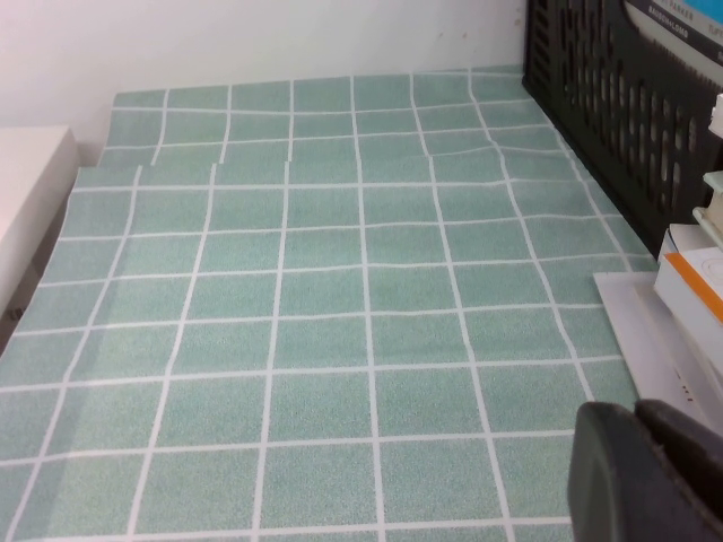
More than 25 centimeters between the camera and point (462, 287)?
Yes
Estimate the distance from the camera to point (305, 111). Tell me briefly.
Looks like 54.1 centimeters.
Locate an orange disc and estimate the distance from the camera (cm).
I can't answer that: there isn't an orange disc in the photo.
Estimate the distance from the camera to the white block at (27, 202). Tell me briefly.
45.7 centimeters or so.
